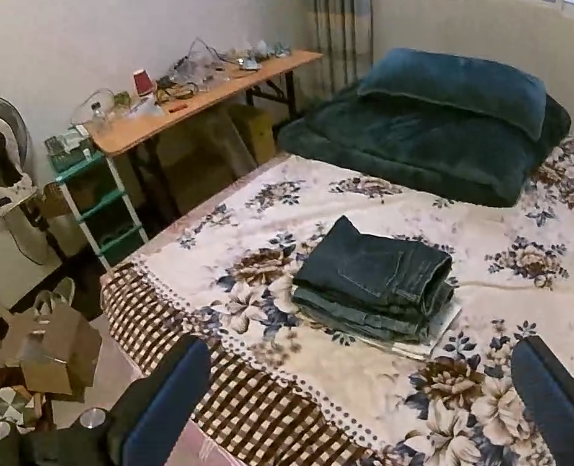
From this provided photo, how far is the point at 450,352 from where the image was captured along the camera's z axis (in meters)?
0.734

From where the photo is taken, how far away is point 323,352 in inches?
31.02

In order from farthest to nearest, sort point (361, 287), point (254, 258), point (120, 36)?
1. point (120, 36)
2. point (254, 258)
3. point (361, 287)

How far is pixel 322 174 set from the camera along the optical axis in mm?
1302

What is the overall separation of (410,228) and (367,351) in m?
0.417

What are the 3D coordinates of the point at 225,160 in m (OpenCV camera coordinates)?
(-0.344, -0.389, 2.046)

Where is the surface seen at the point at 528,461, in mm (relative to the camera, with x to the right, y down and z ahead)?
(430, 441, 514)

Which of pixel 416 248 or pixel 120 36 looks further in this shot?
pixel 120 36

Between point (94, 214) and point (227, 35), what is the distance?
120.1 centimetres

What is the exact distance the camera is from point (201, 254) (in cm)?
109.1

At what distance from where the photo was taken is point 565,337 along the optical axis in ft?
2.251

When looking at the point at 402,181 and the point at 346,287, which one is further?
the point at 402,181

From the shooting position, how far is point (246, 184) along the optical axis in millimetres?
1374

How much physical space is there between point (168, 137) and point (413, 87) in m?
1.340

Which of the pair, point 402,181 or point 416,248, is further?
point 402,181

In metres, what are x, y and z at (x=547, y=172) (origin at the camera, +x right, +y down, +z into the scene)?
(0.923, -0.220, 1.121)

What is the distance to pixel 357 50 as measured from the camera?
209.5 cm

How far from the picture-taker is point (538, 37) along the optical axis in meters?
1.358

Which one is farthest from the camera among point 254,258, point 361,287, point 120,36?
point 120,36

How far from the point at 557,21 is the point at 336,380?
179.5 cm

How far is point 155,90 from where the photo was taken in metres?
1.682

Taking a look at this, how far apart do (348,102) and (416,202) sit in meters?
0.509

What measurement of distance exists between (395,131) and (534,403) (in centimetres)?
122.6
